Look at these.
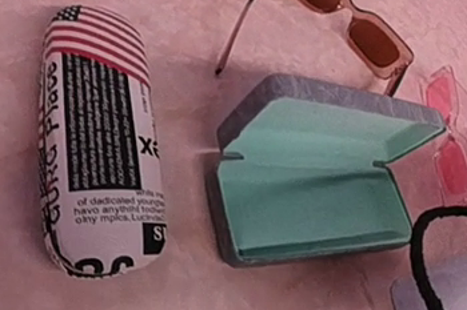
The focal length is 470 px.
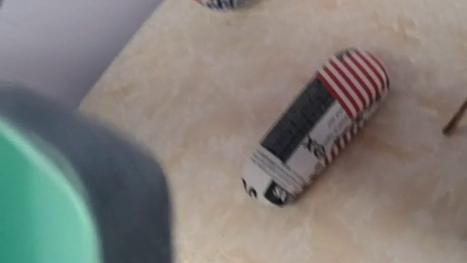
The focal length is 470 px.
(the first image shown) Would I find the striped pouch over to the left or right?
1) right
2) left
2) left
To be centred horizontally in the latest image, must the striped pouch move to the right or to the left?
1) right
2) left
2) left
